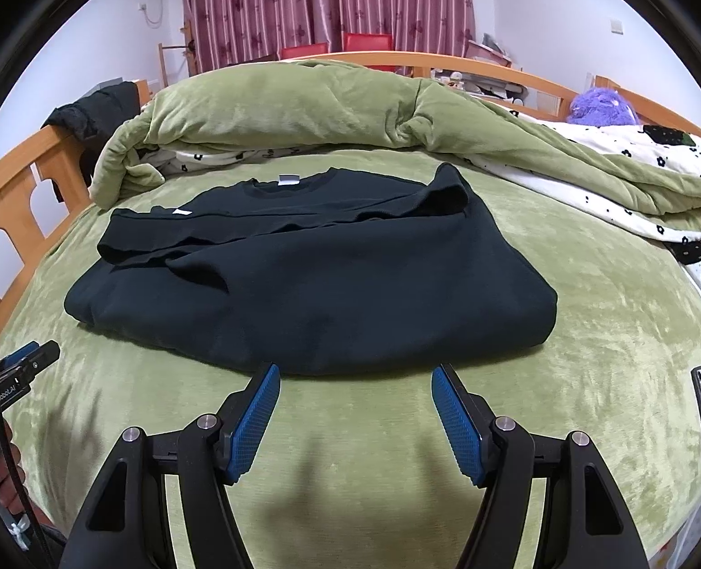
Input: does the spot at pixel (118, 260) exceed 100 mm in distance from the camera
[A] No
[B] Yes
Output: B
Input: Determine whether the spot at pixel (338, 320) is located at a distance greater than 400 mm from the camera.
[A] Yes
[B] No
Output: B
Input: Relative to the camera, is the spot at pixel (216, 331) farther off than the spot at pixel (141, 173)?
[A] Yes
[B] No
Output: B
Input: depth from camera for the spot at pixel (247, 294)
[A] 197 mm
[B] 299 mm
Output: A
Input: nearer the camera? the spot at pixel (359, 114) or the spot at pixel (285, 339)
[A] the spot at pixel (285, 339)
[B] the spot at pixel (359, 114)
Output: A
